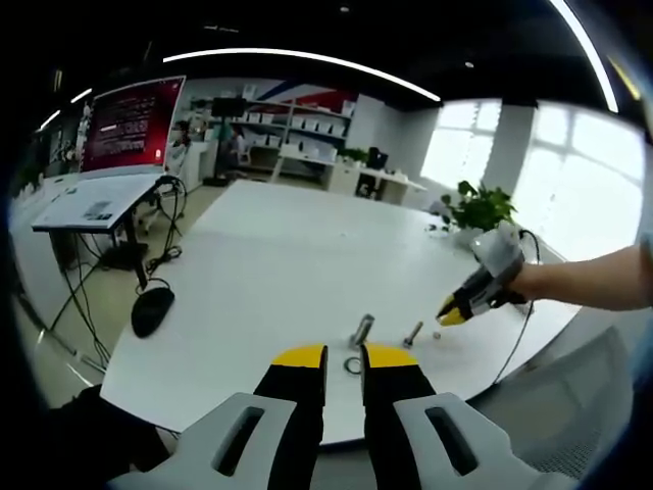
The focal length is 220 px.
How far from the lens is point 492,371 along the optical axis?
0.320 meters

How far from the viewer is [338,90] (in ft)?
15.987

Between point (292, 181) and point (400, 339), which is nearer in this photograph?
point (400, 339)

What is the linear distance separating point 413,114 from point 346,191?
11.834ft

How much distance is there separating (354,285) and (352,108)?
6190mm

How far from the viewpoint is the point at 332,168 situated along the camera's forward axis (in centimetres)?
337.4

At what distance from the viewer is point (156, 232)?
5.987ft

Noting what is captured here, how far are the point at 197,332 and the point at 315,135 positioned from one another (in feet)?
19.788

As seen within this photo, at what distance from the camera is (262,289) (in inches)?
16.15

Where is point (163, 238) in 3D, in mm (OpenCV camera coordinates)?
(-1923, -118, 1774)

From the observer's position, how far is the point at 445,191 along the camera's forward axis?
356.4cm

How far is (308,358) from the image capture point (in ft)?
0.295

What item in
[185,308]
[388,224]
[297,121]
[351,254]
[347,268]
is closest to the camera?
[185,308]

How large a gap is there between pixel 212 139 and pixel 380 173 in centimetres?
337.4

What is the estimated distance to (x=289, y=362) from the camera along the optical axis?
8.5cm

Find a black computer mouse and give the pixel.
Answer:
[151, 309]

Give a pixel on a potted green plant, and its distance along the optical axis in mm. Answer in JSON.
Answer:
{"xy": [480, 212], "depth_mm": 883}

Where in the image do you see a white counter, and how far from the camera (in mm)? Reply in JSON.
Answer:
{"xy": [275, 255], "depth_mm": 531}

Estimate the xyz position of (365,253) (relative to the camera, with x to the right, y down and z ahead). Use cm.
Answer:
(7.9, 1.4, 66.5)

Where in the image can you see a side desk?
[92,209]

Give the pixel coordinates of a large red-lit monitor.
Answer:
(131, 125)

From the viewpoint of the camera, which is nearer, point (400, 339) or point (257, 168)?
point (400, 339)
